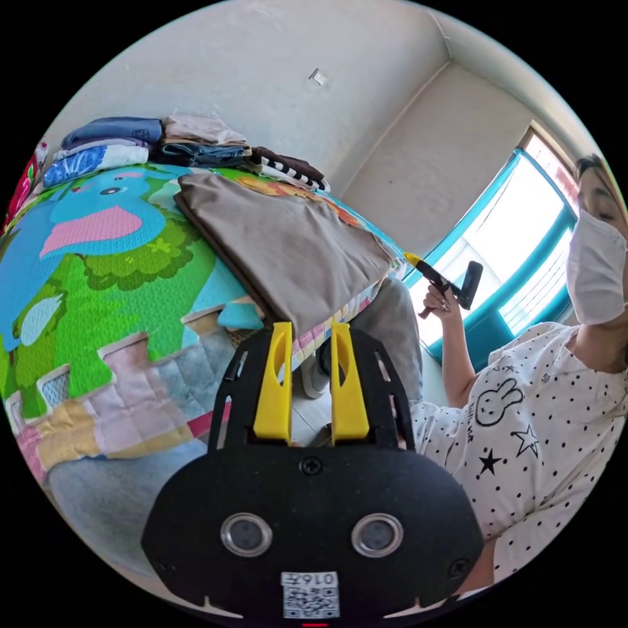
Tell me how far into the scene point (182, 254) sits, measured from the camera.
~18.3 centimetres
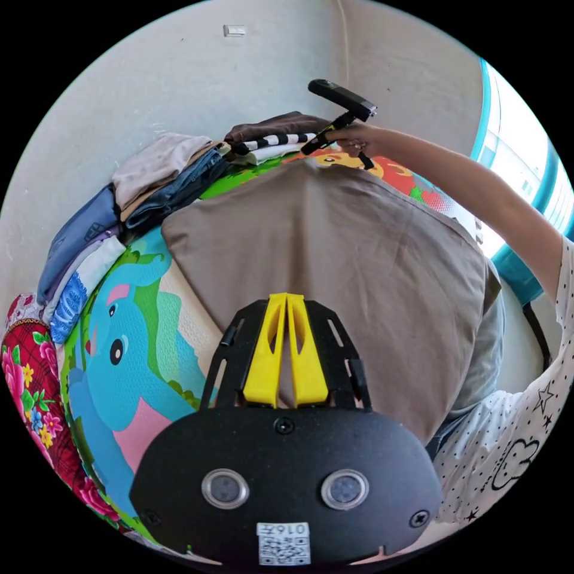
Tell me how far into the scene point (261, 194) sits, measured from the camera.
~32.6 centimetres
